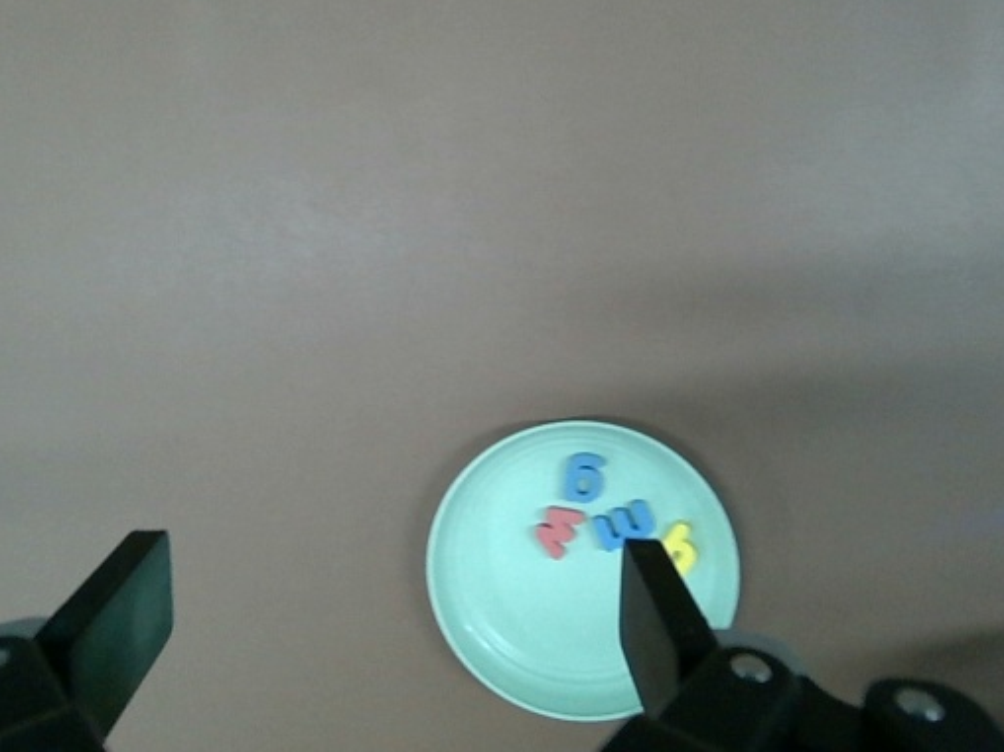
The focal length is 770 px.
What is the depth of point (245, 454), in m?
0.545
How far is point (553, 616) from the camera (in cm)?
52.1
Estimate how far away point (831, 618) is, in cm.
50.5
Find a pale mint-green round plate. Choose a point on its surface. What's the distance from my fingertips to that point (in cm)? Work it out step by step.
Where the fingertips would meet: at (397, 575), depth ≈ 16.4 cm
Pale mint-green round plate: at (525, 599), depth ≈ 52.3 cm
Forward = object depth - fingertip depth = 52.3 - 16.4 = 35.9 cm
Right of the fingertips ≈ 6.5 cm
Down from the fingertips ≈ 15.2 cm
Total distance = √(forward² + right² + down²) = √(35.9² + 6.5² + 15.2²) = 39.5 cm
